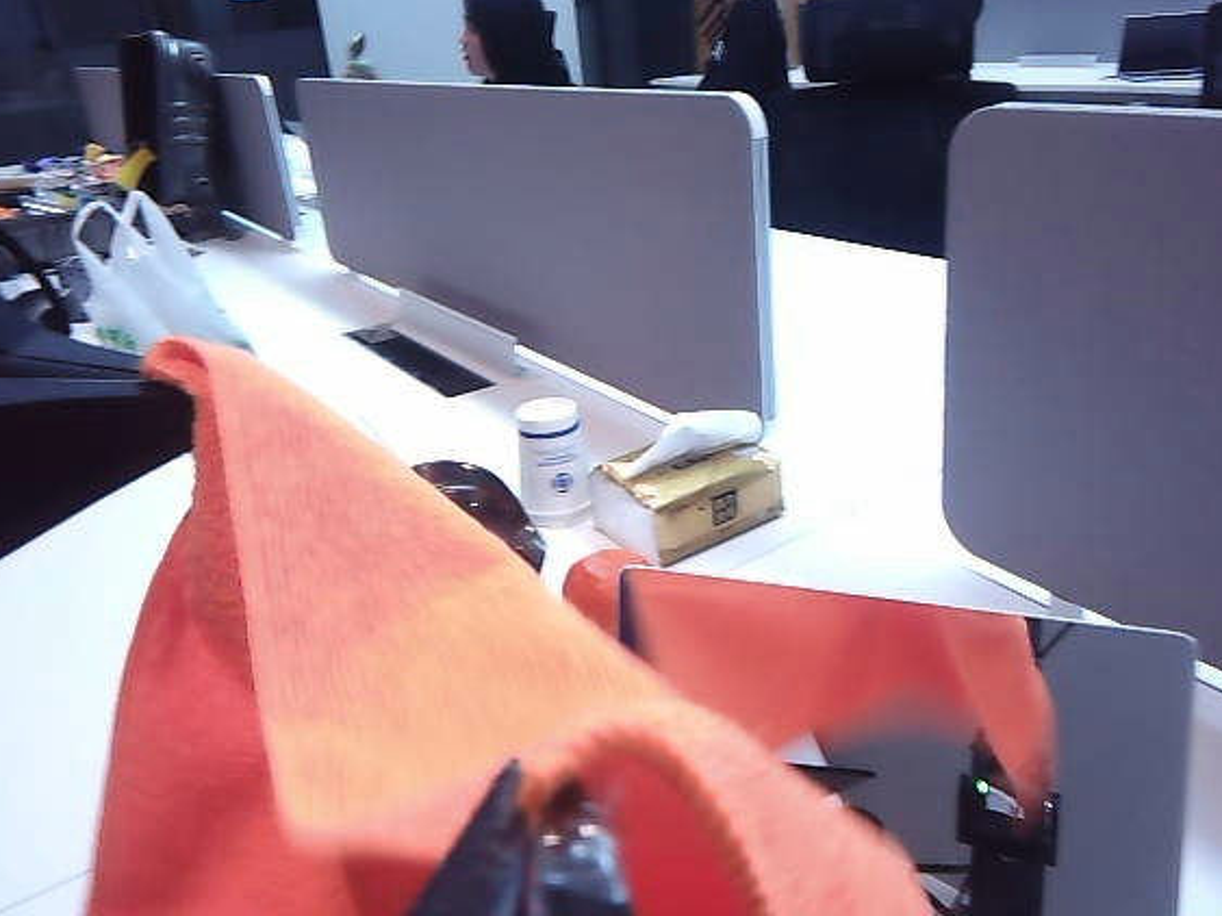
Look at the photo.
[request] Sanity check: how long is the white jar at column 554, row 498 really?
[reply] Estimated 11.0 centimetres.
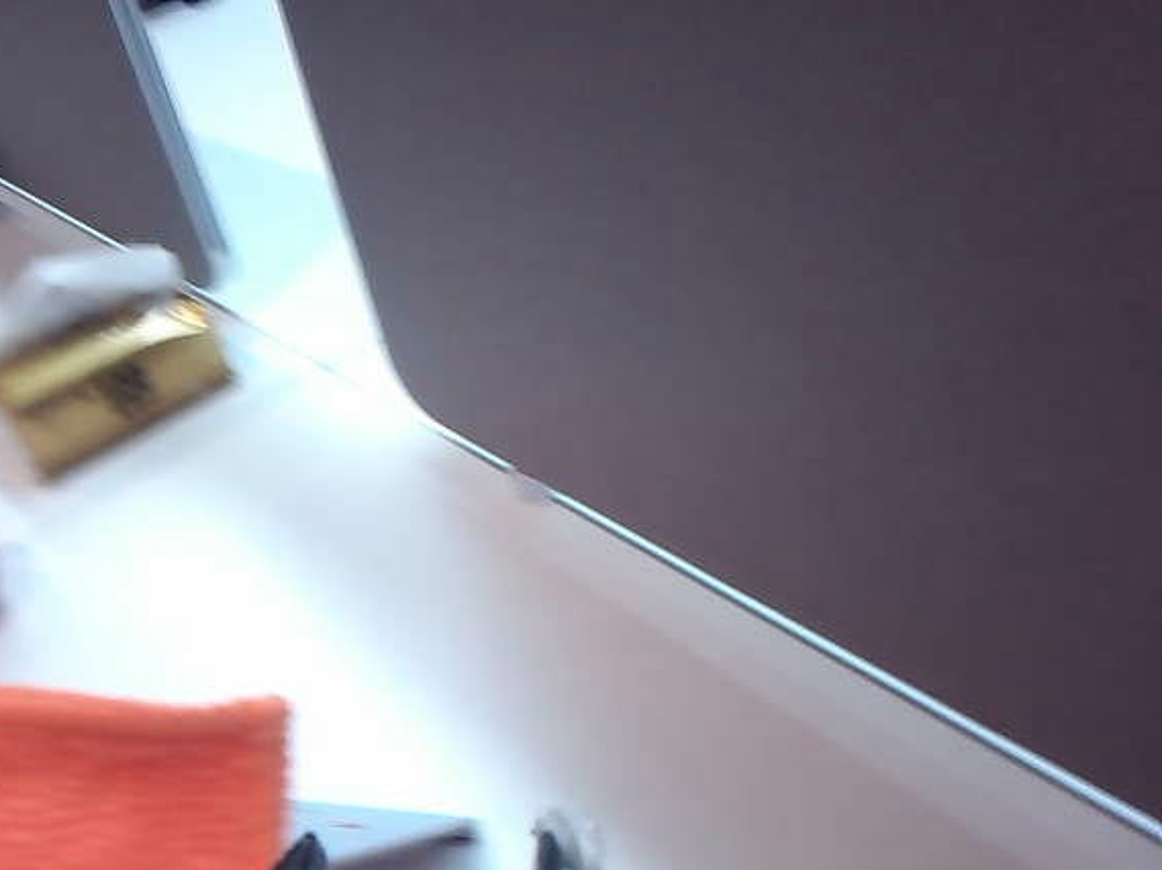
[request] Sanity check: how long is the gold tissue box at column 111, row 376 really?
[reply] Estimated 12.7 centimetres.
